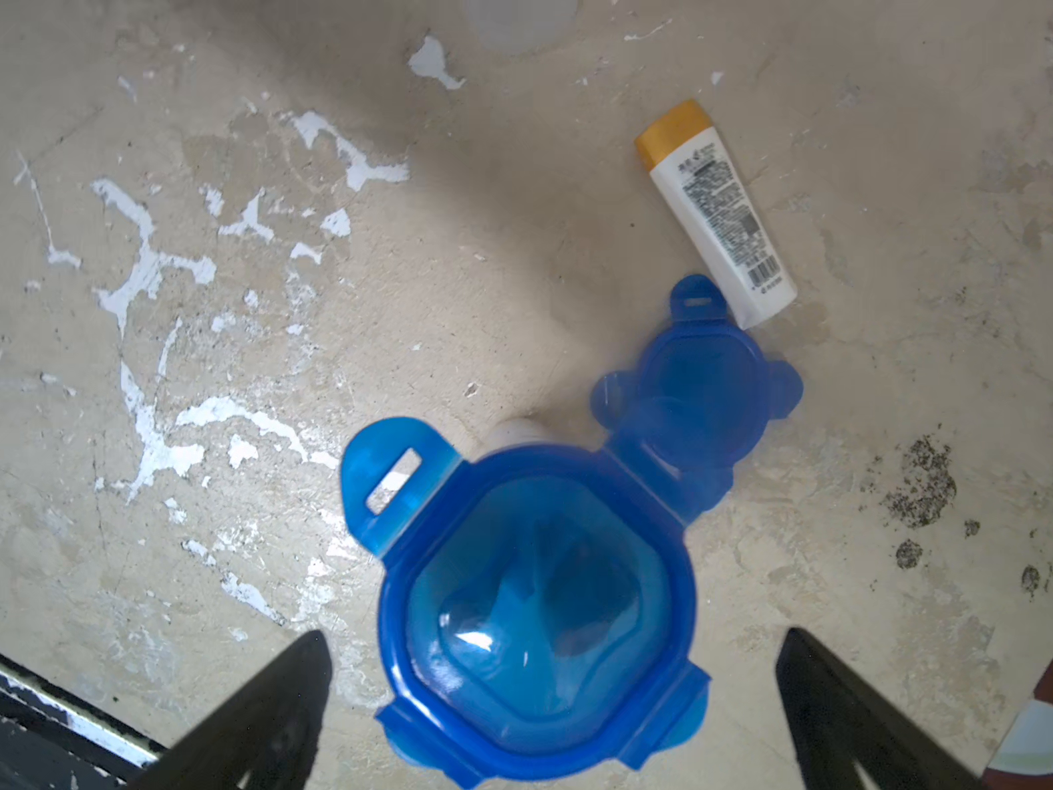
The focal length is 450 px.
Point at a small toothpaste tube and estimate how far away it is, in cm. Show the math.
Location: (681, 148)
Edge pixels: (663, 116), (769, 317)
Apparent size = √((769 - 663)² + (317 - 116)²) = 227 px
Physical size ≈ 11.7 cm
Distance = focal length × physical size / apparent size = 450 × 11.7 / 227 = 23.2 cm
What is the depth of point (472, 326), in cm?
25.8
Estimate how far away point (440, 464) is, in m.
0.117
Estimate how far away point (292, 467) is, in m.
0.251
